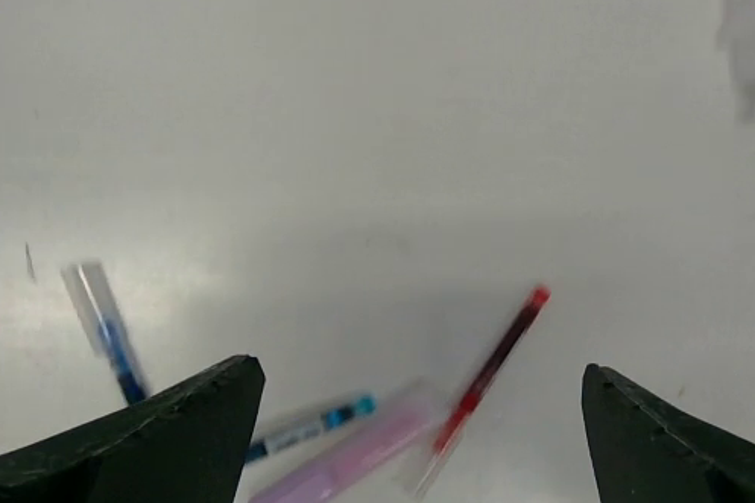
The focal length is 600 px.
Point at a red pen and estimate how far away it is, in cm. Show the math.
Position in the image: (444, 442)
Edge pixels: (413, 491), (543, 286)
Apparent size = sqrt((543 - 413)^2 + (491 - 286)^2) = 243 px
True size ≈ 14.3 cm
Depth = focal length * true size / apparent size = 600 * 14.3 / 243 = 35.3 cm
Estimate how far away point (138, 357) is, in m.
0.29
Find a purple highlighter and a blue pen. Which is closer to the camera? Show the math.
Purple highlighter: at (416, 409), depth ≈ 34.1 cm
Blue pen: at (85, 280), depth ≈ 28.7 cm
Compare the depths: 28.7 < 34.1
Closer to the camera: blue pen
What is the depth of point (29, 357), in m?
0.28
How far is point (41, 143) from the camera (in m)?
0.28
